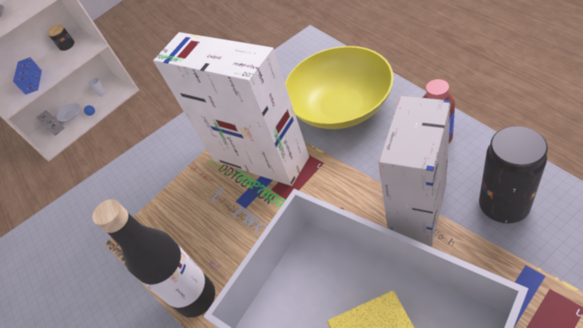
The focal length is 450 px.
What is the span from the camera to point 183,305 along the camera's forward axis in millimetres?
588

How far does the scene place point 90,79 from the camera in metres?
2.521

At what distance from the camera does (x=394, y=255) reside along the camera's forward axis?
0.583 metres

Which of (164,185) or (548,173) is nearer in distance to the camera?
(548,173)

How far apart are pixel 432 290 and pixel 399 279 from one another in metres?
0.042

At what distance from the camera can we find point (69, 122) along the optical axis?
8.163 feet

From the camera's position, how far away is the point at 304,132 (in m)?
0.781

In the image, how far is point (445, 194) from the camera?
64.5cm

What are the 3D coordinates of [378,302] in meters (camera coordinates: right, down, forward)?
(0.102, 0.163, 0.534)

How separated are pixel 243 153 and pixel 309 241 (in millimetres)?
172

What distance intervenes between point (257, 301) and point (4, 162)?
92.53 inches

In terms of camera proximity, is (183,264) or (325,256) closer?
(183,264)

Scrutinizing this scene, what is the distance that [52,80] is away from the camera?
2.201 m

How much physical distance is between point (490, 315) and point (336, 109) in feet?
1.333

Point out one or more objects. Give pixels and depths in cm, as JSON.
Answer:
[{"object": "box", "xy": [416, 166], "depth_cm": 47.9}, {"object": "bowl", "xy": [339, 86], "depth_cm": 82.2}, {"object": "bottle", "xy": [157, 261], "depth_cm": 51.2}, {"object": "jar", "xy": [512, 174], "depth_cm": 51.5}]

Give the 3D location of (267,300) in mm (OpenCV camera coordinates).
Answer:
(-32, 183, 608)

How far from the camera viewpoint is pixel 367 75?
2.641 ft

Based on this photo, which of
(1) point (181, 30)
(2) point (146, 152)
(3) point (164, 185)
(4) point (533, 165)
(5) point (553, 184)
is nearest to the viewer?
(4) point (533, 165)
